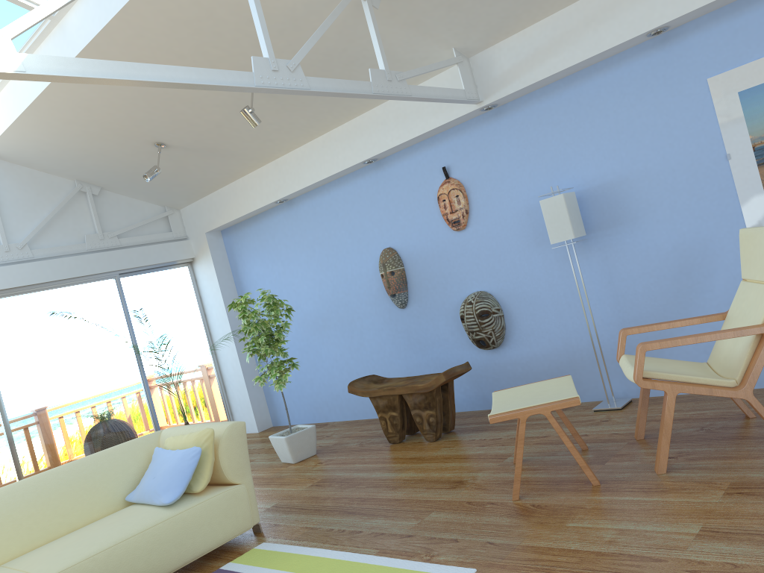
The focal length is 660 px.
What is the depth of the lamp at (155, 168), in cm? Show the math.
Edge pixels: (163, 143), (148, 182)
Actual span ≈ 36.8 cm
Span in the image = sqrt((163 - 148)^2 + (182 - 143)^2) = 42 px
Distance = focal length * actual span / span in the image = 660 * 36.8 / 42 = 578.3 cm
